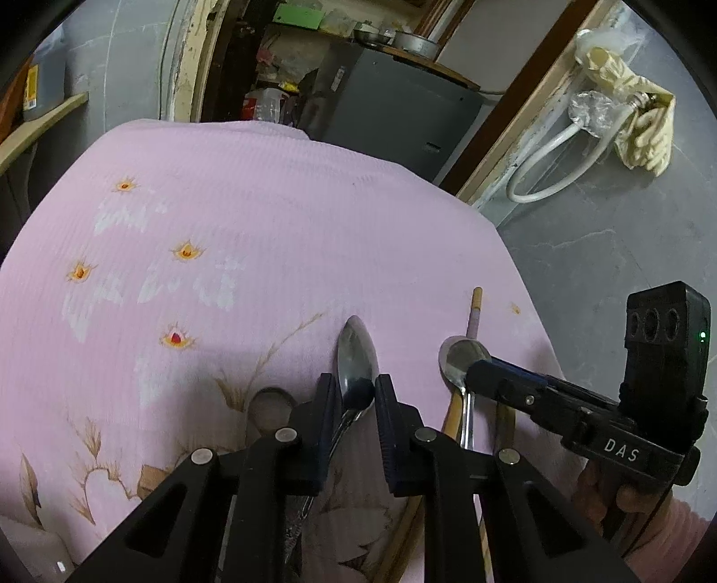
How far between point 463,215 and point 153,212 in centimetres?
28.4

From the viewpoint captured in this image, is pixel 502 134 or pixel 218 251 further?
pixel 502 134

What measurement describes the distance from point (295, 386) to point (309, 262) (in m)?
0.071

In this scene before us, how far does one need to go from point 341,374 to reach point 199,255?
0.095 meters

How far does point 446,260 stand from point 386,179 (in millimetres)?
92

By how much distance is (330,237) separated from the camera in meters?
0.170

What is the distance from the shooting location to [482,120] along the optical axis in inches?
28.75

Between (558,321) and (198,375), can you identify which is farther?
(558,321)

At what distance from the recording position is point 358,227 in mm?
185

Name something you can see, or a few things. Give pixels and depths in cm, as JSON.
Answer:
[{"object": "pink flowered cloth", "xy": [268, 224], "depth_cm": 15.4}, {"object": "grey cabinet", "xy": [395, 112], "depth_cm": 70.6}]

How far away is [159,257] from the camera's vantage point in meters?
0.114

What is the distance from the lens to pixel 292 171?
18.3 centimetres

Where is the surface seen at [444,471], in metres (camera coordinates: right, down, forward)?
(0.024, 0.042, 0.062)

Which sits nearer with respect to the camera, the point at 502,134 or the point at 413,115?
the point at 502,134

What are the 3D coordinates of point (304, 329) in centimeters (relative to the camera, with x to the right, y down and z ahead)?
(-2.5, 0.8, 13.3)

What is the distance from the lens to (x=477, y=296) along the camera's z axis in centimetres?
20.7

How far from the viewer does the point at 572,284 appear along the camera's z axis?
48.3 centimetres

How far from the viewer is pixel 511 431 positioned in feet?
0.498
